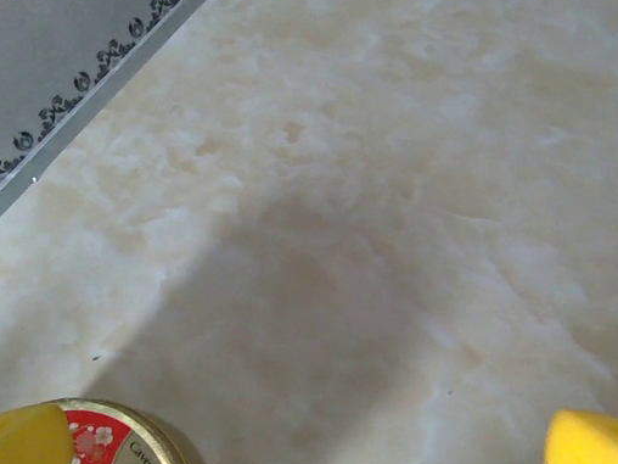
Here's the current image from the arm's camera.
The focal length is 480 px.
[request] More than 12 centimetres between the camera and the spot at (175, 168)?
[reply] Yes.
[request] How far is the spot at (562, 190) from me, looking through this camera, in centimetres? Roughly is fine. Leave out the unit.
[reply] 24
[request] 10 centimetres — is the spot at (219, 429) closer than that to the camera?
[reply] No.
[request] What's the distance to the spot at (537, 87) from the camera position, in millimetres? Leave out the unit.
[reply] 266
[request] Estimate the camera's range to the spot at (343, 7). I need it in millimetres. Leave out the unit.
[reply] 303
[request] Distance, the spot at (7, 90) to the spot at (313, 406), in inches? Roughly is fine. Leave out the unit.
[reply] 11
